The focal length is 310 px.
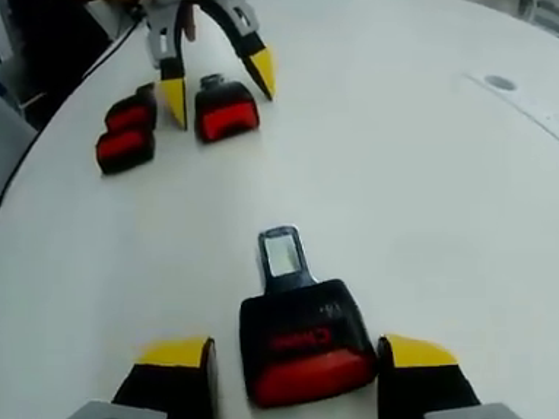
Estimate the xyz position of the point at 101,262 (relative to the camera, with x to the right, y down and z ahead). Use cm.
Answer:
(-11.9, 3.5, 17.9)

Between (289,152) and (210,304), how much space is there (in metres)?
0.130

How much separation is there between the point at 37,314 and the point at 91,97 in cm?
41.9

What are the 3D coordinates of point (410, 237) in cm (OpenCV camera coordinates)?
(7.5, 1.6, 16.4)

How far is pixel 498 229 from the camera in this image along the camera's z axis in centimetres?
15.6

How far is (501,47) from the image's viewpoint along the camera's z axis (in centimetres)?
41.3

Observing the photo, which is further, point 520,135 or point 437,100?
point 437,100

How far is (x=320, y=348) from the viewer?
102 mm

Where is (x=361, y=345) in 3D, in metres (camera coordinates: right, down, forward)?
(0.030, 0.050, 0.102)

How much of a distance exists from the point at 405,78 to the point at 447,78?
58 millimetres

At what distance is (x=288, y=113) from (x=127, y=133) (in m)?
0.146

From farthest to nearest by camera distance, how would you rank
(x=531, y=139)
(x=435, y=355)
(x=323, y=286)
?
(x=531, y=139) → (x=323, y=286) → (x=435, y=355)

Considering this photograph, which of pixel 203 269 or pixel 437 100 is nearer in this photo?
pixel 203 269

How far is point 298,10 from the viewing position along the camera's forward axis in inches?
25.71

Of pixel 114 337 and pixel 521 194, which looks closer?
pixel 114 337

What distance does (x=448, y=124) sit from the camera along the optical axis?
239 millimetres

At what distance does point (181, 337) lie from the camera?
139mm

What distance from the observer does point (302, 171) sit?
216mm

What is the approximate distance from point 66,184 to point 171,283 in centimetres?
18.8

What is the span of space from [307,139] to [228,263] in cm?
12.5

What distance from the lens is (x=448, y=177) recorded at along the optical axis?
0.193m

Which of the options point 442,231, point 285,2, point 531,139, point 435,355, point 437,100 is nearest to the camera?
point 435,355

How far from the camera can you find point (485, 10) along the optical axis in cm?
68.3
